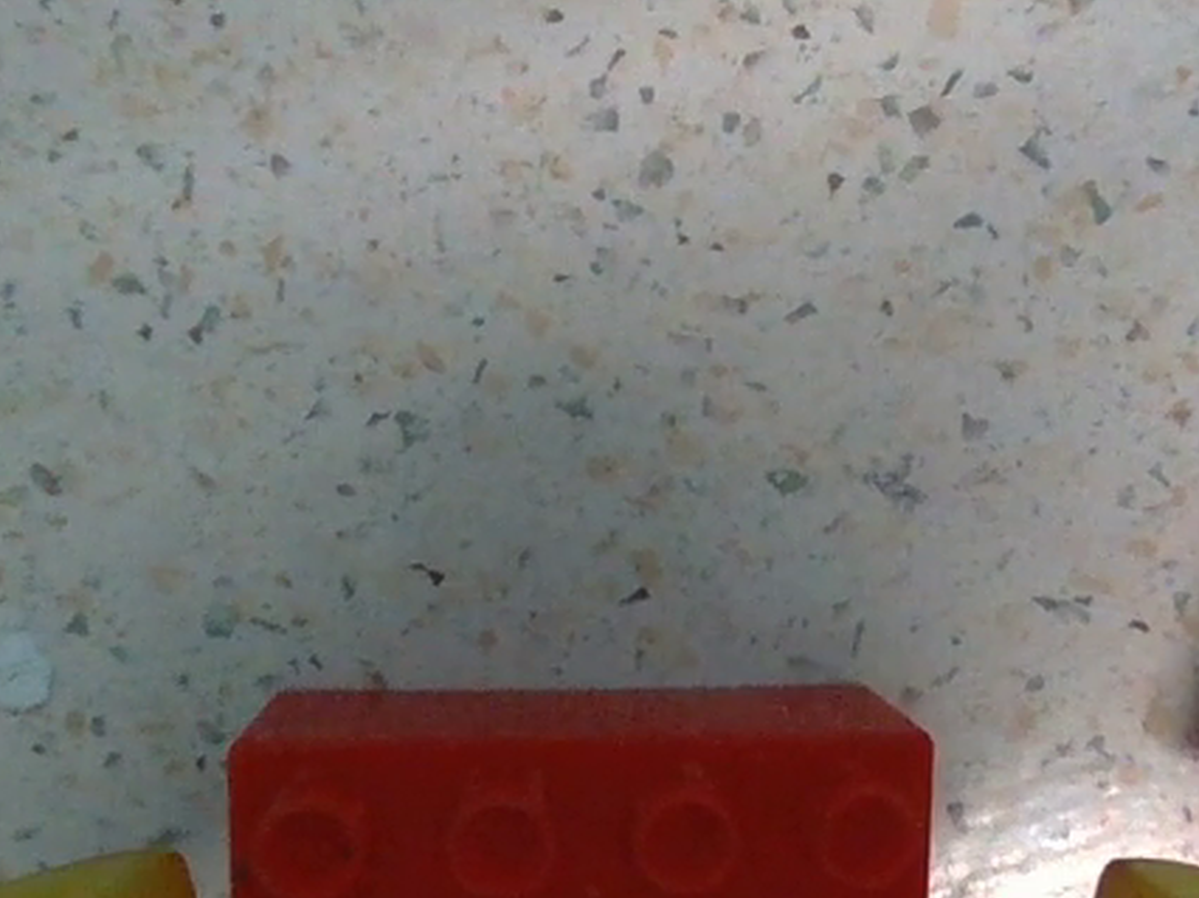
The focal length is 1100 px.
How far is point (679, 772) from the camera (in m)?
0.098
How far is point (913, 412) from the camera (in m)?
0.118
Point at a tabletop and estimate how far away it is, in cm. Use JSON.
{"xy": [569, 178], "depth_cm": 11.2}
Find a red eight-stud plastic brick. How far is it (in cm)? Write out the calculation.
Position in the image: (578, 876)
Endpoints: (232, 887), (927, 879)
Size in pixels = √((927 − 232)² + (887 − 879)²) = 695 px
True size ≈ 6.2 cm
Depth = focal length × true size ÷ size in pixels = 1100 × 6.2 ÷ 695 = 9.8 cm
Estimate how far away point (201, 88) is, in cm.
10.8
